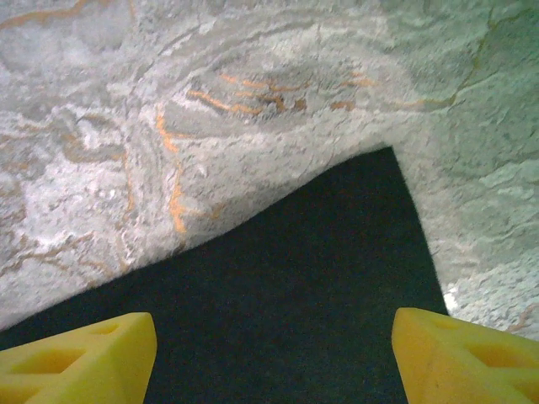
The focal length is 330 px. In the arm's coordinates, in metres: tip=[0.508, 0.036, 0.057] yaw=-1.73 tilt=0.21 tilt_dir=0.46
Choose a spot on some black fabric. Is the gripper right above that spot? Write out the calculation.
Black fabric: pixel (275, 311)
Where the gripper would land: (285, 266)
Error right in the image ≈ -0.005 m
Error up in the image ≈ -0.021 m
Image right, in the arm's axes = (cos(yaw), sin(yaw)) = (cos(-1.73), sin(-1.73)) = (-0.159, -0.987)
Image up, in the arm's axes = (-sin(yaw), cos(yaw)) = (0.987, -0.159)
Move = error right * image right + error up * image up = -0.005 * (-0.159, -0.987) + (-0.021) * (0.987, -0.159) = (-0.020, 0.008) m
New position = tip + move = (0.508, 0.036) + (-0.020, 0.008) = (0.488, 0.044) m
Length of the move = sqrt((-0.020)^2 + 0.008^2) = 0.022 m
Lined up (within 0.02 m)? 0.022 >= 0.02, so no
